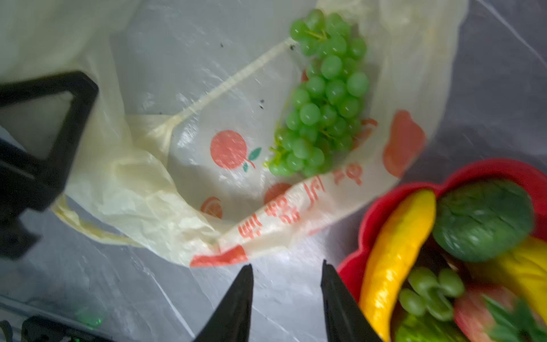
What is the current distance between the fingertips and the red plate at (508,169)? In cm, please.
20.1
Which way is the strawberry from the fingertips, left or right, and how far? In cm, please. Positive means right.
14.5
Homework: in the wrist camera image, how far above or below the gripper axis is the strawberry? In cm, please. Use signs: + is down.
6.0
How far does the TCP still need to travel forward to reach the level of the strawberry? In cm, please.
1.1
